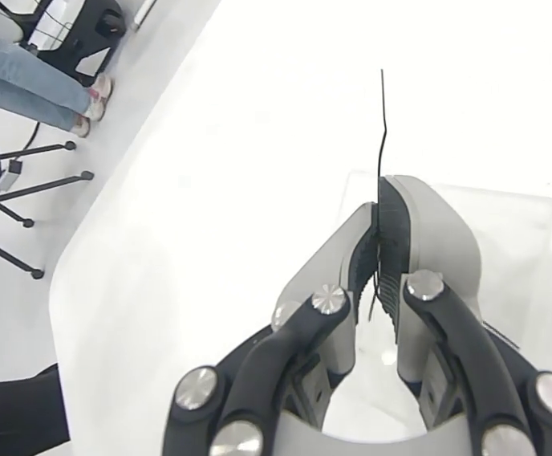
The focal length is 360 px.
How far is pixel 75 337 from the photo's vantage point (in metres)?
0.429

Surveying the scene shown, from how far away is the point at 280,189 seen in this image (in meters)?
0.261

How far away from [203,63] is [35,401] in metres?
0.709

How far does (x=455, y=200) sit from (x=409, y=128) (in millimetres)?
54

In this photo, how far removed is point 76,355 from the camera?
0.418 meters

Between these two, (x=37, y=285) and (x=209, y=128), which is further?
(x=37, y=285)

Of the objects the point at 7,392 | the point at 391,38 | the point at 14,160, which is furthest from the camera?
the point at 14,160

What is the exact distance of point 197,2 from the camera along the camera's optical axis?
198.3 cm

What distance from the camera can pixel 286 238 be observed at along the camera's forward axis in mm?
248

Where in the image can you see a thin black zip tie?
(384, 124)

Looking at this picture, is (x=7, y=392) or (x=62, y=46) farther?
(x=62, y=46)

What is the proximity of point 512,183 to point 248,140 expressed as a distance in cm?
20.8

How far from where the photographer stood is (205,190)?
0.327 meters

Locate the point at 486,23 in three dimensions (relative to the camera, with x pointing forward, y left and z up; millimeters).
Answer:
(169, -117, 116)

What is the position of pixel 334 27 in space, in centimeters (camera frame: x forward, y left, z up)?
(25.6, -4.4, 15.1)

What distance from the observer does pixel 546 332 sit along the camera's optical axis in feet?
0.415

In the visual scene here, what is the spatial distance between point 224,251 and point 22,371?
100.14 inches

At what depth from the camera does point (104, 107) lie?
2.497 meters
